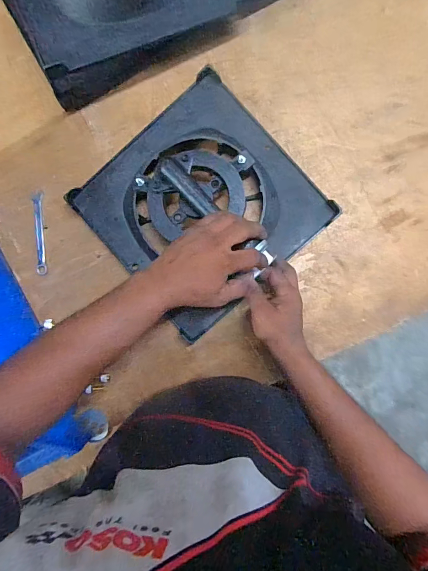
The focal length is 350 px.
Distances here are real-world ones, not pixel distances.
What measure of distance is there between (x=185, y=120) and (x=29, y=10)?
0.23m

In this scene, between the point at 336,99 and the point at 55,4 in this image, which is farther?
the point at 336,99

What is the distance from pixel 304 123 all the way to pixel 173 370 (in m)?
0.44

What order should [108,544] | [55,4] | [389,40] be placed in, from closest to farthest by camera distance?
1. [108,544]
2. [55,4]
3. [389,40]

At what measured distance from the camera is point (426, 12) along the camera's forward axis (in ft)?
1.70

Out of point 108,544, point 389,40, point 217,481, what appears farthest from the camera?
point 389,40

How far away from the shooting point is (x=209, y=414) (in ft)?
1.40

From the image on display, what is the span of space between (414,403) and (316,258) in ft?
3.70

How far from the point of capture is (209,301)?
0.41 meters

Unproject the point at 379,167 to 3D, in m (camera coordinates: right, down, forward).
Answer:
(0.251, -0.179, 0.529)

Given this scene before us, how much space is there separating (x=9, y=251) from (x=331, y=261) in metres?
0.52

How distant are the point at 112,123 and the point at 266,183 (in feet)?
0.89

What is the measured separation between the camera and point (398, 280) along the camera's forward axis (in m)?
0.53

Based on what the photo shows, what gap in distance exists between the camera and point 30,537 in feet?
0.67

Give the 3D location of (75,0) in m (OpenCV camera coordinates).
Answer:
(-0.176, -0.362, 0.441)

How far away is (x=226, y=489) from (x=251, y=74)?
0.56 meters

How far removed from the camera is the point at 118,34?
476 millimetres

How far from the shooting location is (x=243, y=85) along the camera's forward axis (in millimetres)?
545

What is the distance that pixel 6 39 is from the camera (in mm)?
576

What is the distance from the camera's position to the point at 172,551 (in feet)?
0.66

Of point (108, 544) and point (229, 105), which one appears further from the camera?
point (229, 105)

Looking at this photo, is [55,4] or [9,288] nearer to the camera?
[55,4]

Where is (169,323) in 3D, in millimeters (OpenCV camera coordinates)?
(-72, 61, 559)
